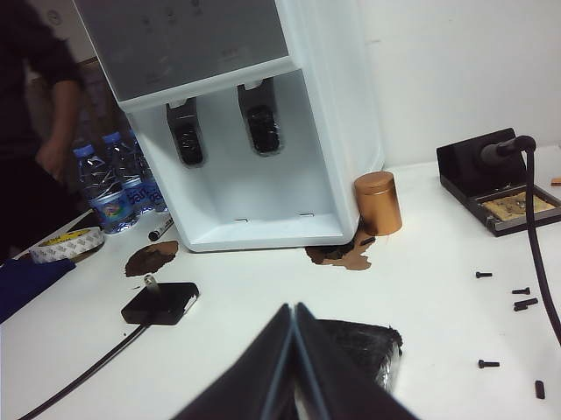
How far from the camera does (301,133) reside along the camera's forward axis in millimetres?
447

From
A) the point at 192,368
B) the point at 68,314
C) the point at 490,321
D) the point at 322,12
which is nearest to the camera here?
the point at 490,321

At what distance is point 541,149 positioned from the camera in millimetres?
551

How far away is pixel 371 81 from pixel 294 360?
55.7cm

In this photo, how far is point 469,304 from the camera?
0.329 metres

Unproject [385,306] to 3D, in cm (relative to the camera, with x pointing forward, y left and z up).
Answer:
(35.3, -8.8, -8.6)

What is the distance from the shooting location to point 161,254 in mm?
599

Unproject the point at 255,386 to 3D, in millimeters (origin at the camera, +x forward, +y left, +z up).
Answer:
(70, 5, -31)

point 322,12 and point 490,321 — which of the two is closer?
point 490,321

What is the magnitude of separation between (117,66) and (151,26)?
0.068m

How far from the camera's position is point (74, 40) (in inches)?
88.33

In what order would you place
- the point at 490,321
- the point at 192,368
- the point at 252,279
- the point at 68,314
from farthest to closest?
the point at 68,314, the point at 252,279, the point at 192,368, the point at 490,321

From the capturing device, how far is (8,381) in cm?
42.6

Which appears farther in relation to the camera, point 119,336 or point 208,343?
point 119,336

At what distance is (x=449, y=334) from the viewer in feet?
1.012

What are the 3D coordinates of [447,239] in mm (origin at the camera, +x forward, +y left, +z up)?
(417, -169, -32)

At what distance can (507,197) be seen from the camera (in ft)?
1.414

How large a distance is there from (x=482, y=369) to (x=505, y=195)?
0.753ft

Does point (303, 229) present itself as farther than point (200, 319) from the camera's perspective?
Yes

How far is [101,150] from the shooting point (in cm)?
75.8

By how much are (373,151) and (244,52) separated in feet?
0.813

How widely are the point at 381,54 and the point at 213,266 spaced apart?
1.238 feet

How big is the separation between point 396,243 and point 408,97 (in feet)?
0.856
